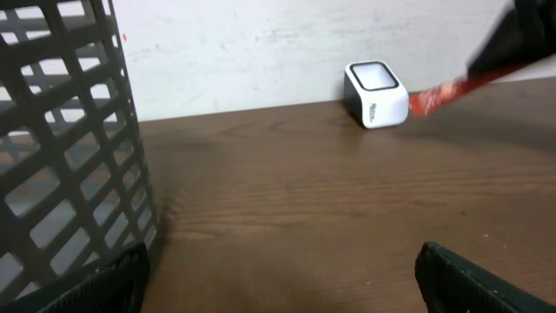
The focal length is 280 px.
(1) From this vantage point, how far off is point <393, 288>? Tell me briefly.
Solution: About 25.8 centimeters.
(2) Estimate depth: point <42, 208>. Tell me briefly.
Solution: Close to 13.9 centimeters.
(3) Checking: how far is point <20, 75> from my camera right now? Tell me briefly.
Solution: Approximately 12.5 centimeters.
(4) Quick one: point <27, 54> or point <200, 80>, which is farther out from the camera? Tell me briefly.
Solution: Point <200, 80> is deeper.
